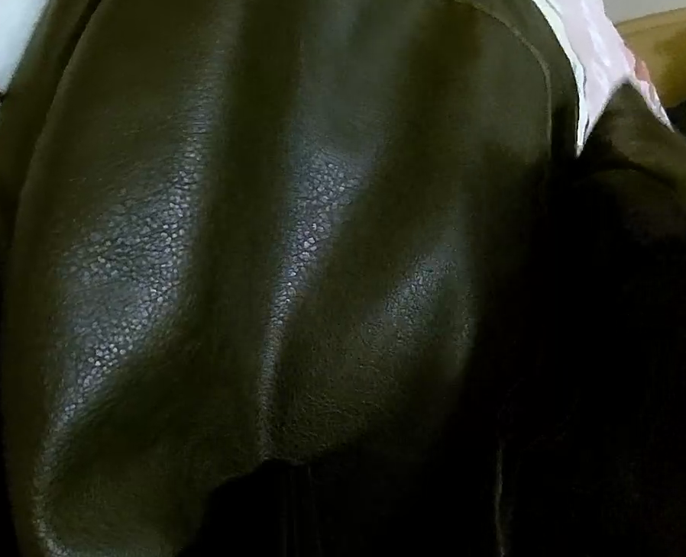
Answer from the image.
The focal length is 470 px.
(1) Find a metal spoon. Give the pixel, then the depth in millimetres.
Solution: I don't see the metal spoon anywhere in the frame.
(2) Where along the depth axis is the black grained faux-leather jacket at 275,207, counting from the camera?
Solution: 106 mm.
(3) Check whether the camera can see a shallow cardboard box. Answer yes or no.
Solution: No.
